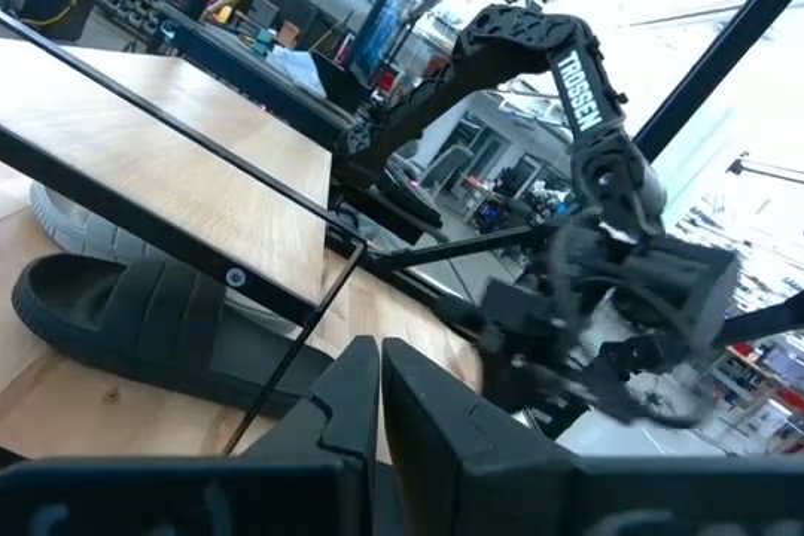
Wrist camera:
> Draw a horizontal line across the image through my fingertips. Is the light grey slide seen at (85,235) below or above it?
above
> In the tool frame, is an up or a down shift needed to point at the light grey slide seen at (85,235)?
down
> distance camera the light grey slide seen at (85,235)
0.314 metres
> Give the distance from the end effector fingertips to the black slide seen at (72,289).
0.235 metres
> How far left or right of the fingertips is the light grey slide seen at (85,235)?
0.175 metres to the left
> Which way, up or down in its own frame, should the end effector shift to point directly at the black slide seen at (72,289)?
down
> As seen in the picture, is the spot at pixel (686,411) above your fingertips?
no
